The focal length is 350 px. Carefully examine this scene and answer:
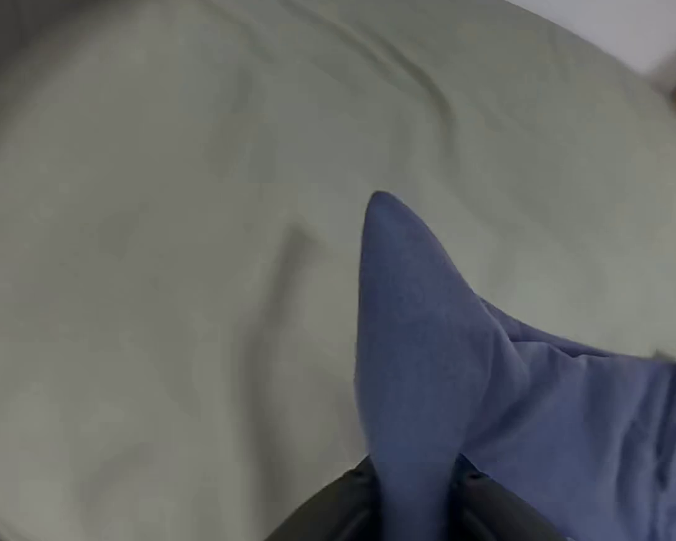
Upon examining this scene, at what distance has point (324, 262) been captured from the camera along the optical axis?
223 millimetres

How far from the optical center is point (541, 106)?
0.376 meters

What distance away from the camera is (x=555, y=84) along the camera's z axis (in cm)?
42.8

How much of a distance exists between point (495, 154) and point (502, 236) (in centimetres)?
10.1

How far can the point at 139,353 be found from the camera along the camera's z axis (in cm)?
18.5

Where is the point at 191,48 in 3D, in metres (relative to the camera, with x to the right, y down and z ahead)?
(-0.186, -0.261, 0.353)

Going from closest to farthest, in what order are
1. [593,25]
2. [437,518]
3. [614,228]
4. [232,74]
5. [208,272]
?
[437,518], [208,272], [614,228], [232,74], [593,25]

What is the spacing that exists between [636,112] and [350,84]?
22.84 inches

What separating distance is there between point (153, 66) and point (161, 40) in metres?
0.076

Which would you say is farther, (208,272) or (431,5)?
(431,5)

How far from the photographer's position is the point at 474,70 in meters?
0.393

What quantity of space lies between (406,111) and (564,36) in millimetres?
736

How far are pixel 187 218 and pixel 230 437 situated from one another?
14.4 centimetres

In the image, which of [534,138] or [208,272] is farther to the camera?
[534,138]

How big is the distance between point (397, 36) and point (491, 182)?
286 mm

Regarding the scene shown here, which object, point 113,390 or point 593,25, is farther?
point 593,25

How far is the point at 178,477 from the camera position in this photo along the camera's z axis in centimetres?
15.4

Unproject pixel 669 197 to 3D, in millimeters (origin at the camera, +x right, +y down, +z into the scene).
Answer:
(445, -117, 332)

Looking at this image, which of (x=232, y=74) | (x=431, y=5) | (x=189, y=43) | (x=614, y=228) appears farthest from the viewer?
(x=431, y=5)

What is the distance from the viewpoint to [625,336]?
211 mm

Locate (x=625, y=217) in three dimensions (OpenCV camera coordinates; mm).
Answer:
(297, -65, 286)

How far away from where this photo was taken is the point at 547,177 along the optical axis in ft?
0.967

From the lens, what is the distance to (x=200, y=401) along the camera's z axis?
0.176 m
